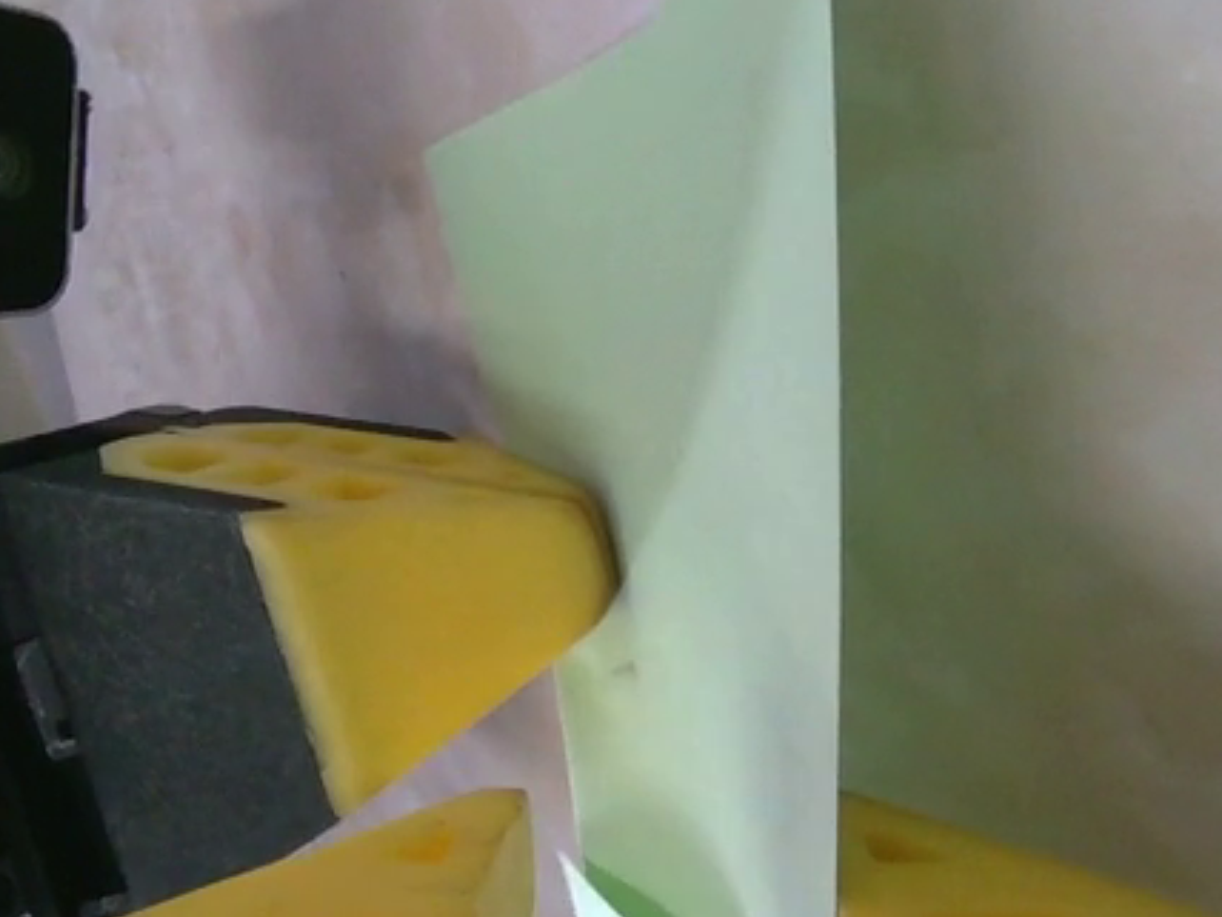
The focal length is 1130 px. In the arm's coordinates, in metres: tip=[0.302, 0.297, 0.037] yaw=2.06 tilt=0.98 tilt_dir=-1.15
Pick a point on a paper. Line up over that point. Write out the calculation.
Paper: pixel (643, 209)
Where the gripper would land: (886, 732)
Offset right in the picture ≈ -0.037 m
Offset up in the picture ≈ 0.043 m
Picture right, in the arm's axes = (cos(yaw), sin(yaw)) = (cos(2.06), sin(2.06)) = (-0.470, 0.883)
Picture up, in the arm's axes = (-sin(yaw), cos(yaw)) = (-0.883, -0.470)
Move = offset right · picture right + offset up · picture up = -0.037 · (-0.470, 0.883) + 0.043 · (-0.883, -0.470) = (-0.021, -0.053) m
Goal = tip + move = (0.302, 0.297) + (-0.021, -0.053) = (0.281, 0.244) m
Distance to move = √((-0.021)² + (-0.053)²) = 0.057 m
Lined up before the move (within 0.02 m)? 0.057 ≥ 0.02, so no
